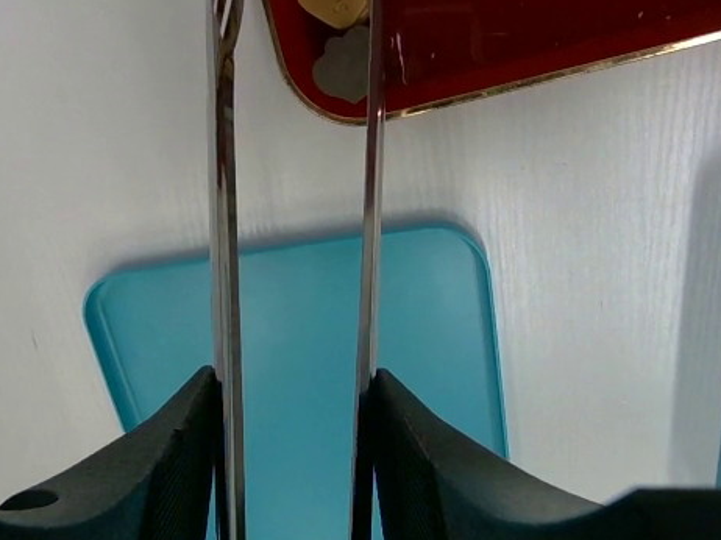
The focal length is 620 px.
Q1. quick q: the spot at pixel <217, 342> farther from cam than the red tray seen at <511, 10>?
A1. yep

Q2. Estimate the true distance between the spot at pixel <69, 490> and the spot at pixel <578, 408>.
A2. 0.244 m or so.

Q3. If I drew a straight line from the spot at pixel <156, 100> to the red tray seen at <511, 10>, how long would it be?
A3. My estimate is 0.141 m.

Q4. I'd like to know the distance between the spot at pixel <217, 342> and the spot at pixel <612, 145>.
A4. Looks like 0.184 m.

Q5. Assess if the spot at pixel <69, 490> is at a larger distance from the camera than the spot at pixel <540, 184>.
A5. nope

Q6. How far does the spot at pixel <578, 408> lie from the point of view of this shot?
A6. About 0.277 m from the camera.

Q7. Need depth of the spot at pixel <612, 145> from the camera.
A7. Roughly 0.240 m.

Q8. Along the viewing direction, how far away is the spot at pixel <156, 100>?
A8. I'd estimate 0.252 m.

